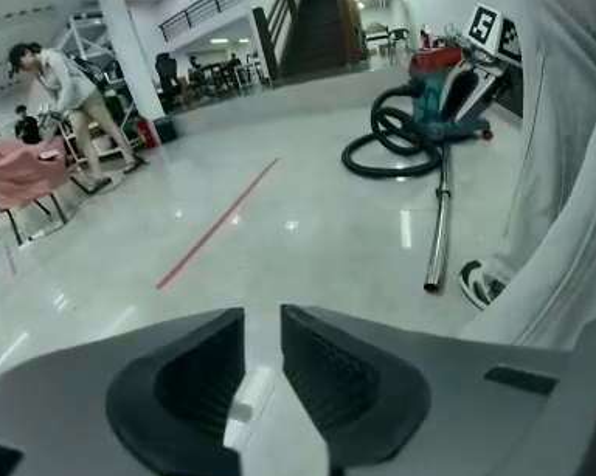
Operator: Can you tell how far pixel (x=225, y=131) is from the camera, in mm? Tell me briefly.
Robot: Somewhere near 2204 millimetres.
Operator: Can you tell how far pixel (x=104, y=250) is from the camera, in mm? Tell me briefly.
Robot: Somewhere near 833 millimetres.
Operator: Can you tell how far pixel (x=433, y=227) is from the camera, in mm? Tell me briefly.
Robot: Somewhere near 617 millimetres.
